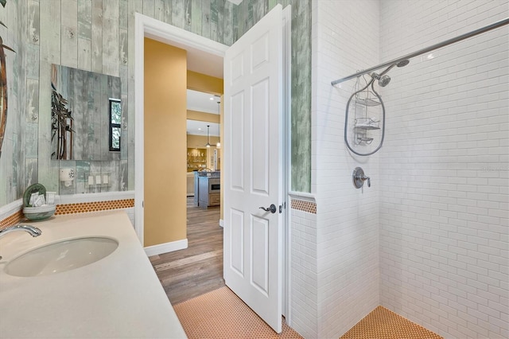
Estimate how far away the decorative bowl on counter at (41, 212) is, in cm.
134.9
